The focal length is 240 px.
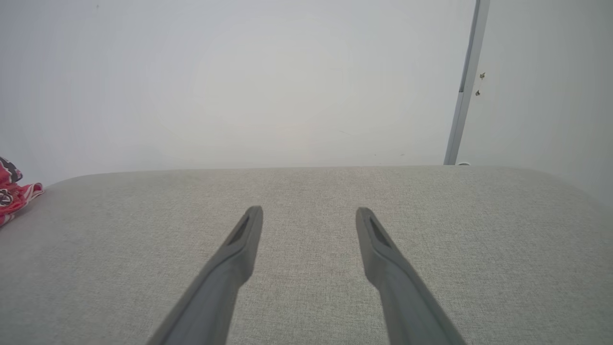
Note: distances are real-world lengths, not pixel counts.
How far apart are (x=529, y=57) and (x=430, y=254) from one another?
1.879 ft

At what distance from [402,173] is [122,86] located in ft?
2.185

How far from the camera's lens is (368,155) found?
59.6cm

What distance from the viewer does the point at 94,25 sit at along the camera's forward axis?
1.660 ft

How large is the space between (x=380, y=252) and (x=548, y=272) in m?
0.241

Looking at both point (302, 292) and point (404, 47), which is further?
point (404, 47)

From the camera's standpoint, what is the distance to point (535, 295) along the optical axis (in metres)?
0.190

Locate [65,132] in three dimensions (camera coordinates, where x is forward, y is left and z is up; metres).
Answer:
(0.642, 0.675, 0.110)

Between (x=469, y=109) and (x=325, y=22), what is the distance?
40.3 centimetres

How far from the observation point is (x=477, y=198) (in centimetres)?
31.4

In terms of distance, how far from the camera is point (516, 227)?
261 mm

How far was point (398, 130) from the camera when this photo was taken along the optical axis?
1.839ft

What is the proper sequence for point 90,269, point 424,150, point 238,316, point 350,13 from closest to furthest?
point 238,316
point 90,269
point 350,13
point 424,150

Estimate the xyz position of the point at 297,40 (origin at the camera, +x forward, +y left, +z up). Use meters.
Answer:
(0.493, 0.017, 0.273)

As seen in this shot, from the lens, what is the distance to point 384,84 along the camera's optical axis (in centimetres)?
51.8

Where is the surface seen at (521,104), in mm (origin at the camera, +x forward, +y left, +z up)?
(557, -518, 162)

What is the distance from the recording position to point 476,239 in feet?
0.815

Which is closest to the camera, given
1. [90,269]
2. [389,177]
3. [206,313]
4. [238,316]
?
[206,313]

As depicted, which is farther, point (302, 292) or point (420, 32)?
point (420, 32)

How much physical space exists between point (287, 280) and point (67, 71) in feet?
2.457

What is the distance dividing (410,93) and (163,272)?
1.783 feet

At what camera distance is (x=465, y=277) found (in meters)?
0.212
